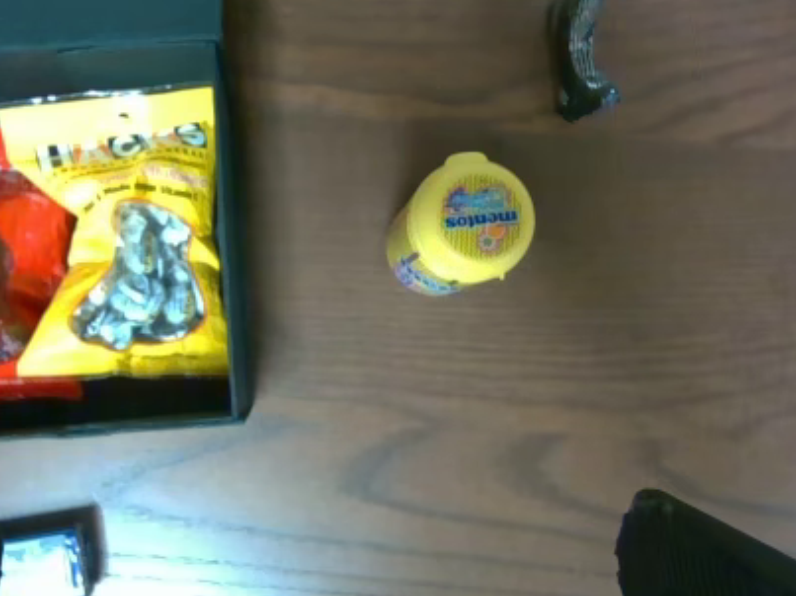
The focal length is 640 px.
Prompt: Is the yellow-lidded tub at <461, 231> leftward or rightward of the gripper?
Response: Right

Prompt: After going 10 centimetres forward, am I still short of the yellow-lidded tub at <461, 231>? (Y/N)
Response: Y

